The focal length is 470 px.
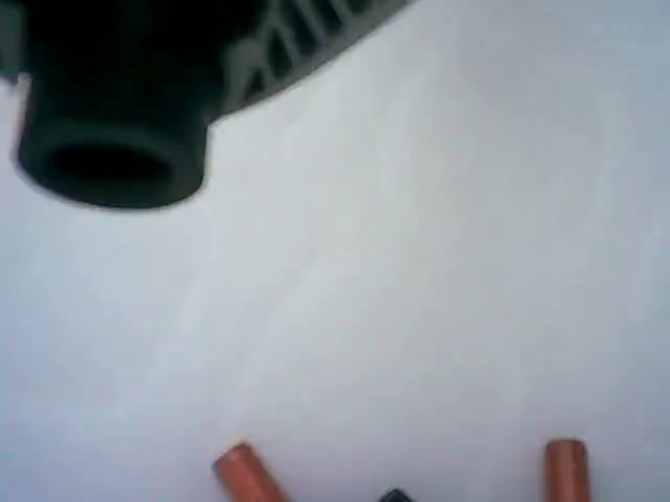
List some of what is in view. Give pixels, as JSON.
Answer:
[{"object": "black sleeve", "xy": [110, 157]}]

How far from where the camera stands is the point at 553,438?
260 mm

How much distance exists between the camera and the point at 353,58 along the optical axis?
0.215 metres

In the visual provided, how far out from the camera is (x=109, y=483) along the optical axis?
0.852 ft

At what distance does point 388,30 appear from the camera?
0.698ft

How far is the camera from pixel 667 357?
9.85 inches

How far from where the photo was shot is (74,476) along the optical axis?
0.260 m

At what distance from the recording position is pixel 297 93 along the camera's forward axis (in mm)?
218
